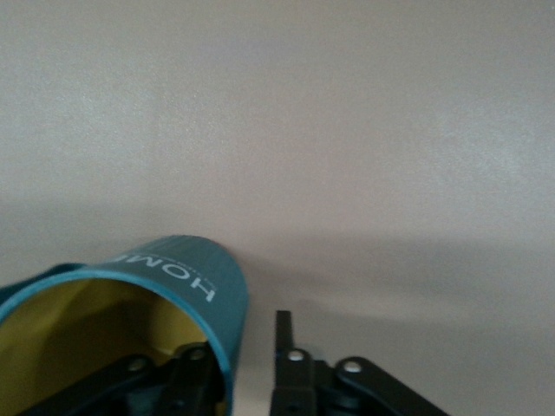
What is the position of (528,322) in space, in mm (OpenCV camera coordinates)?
(150, 68, 200)

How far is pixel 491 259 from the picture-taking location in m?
0.198

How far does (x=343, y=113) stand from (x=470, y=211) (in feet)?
0.310

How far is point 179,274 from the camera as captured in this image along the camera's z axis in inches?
5.04

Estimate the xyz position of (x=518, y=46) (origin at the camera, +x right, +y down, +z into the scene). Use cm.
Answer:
(13.6, -9.3, 18.9)

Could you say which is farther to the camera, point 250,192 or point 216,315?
point 250,192

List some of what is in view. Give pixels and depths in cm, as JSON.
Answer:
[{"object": "cup", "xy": [187, 276], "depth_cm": 13.0}]

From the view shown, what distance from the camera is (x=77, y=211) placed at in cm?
19.8

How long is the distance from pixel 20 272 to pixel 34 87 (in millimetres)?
110

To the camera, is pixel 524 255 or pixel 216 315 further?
pixel 524 255

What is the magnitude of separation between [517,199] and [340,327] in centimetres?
12.9

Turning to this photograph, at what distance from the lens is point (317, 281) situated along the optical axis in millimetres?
199

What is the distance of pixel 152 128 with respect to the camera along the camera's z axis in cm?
19.4

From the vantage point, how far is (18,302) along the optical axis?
11.9cm

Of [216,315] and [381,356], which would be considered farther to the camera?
[381,356]

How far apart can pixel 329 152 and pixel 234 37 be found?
0.085m

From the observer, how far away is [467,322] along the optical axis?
7.89 inches

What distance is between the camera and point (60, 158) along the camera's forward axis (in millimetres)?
195
